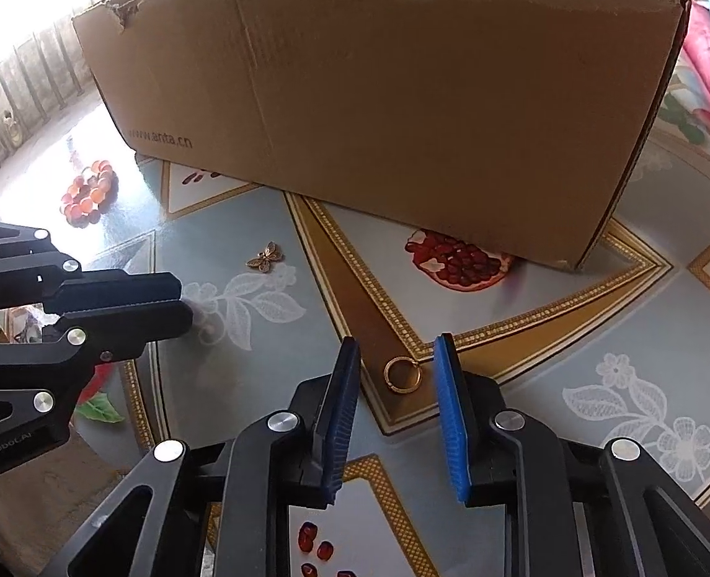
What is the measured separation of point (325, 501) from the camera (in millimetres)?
70

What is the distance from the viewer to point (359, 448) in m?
0.112

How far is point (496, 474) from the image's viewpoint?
67 mm

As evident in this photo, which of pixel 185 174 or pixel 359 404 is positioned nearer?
pixel 359 404

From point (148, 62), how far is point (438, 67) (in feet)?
0.471

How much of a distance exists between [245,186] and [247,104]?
0.054 metres

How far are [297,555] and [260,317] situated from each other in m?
0.087

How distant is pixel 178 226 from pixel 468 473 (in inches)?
6.72

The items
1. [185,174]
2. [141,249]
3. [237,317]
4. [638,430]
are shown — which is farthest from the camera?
[185,174]

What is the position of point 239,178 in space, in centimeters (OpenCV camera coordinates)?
(-6.2, -5.6, 18.9)

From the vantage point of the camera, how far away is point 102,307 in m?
0.123

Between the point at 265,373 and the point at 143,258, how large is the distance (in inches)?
3.71

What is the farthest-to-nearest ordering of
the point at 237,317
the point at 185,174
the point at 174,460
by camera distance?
the point at 185,174 → the point at 237,317 → the point at 174,460

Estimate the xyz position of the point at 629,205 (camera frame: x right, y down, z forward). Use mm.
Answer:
(127, -37, 141)

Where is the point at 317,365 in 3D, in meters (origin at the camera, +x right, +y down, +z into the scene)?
(-0.013, 0.027, 0.130)

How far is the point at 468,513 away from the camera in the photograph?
9.5cm

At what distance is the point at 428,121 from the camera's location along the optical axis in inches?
4.31

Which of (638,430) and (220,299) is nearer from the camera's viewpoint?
(638,430)

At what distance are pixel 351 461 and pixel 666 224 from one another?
163mm

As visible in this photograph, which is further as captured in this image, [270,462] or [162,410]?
[162,410]

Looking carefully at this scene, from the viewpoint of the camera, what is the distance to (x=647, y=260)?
0.401 ft

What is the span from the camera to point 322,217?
6.61 inches

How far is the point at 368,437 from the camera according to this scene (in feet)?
0.374
